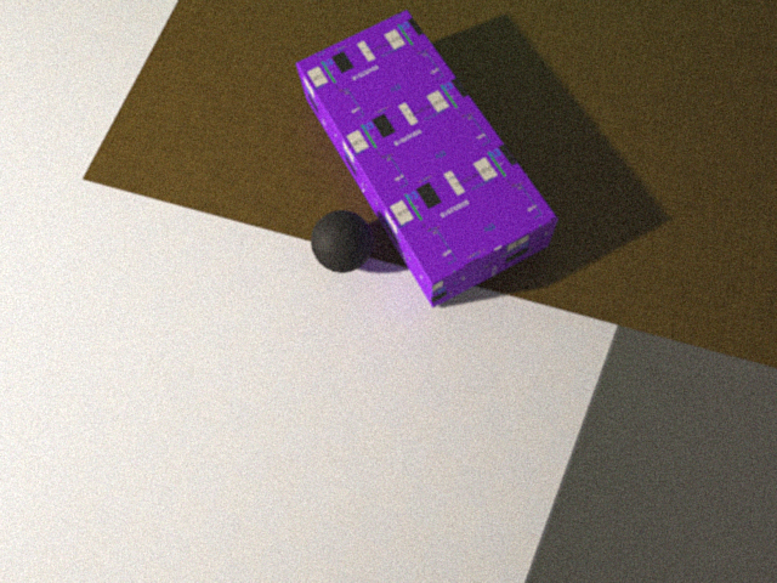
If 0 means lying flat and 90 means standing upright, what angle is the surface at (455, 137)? 0°.
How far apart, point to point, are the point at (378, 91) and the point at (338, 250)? 11cm.
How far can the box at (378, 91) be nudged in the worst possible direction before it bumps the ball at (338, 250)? 1cm.
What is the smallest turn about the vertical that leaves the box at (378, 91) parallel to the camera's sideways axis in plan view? 62°.
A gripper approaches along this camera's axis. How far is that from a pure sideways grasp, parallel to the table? 69°.
